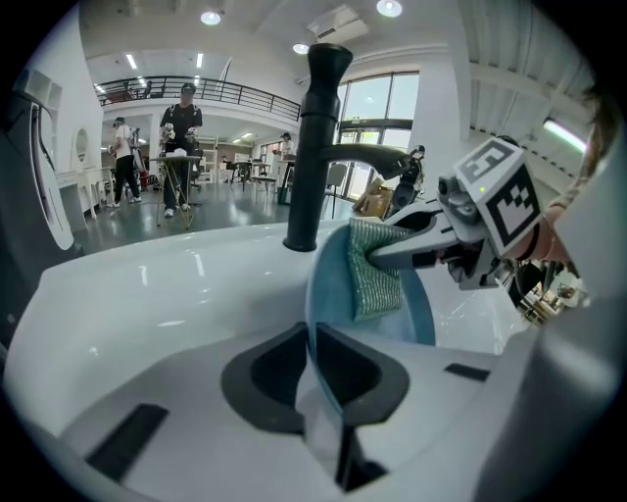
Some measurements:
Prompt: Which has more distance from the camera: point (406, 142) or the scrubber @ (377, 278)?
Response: Point (406, 142).

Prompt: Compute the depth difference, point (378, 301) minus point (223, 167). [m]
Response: -4.17 m.

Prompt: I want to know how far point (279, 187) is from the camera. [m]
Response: 2.40 m.

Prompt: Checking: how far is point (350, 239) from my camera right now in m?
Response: 0.17 m.

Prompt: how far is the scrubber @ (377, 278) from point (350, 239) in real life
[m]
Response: 0.06 m.

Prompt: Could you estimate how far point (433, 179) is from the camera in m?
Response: 2.29 m.

